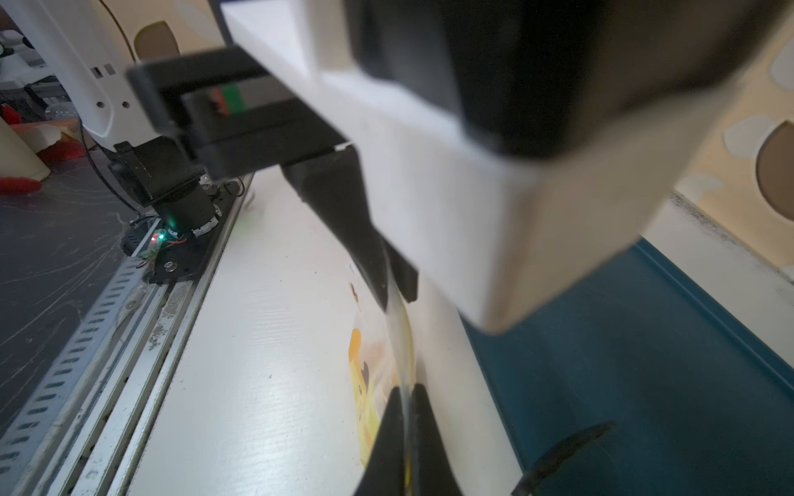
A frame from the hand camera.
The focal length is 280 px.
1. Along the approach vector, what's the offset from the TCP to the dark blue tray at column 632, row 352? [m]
Looks like 0.138 meters.
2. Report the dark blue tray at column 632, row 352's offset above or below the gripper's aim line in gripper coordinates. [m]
It's 0.123 meters down.
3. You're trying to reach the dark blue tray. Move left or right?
It's right for the dark blue tray.
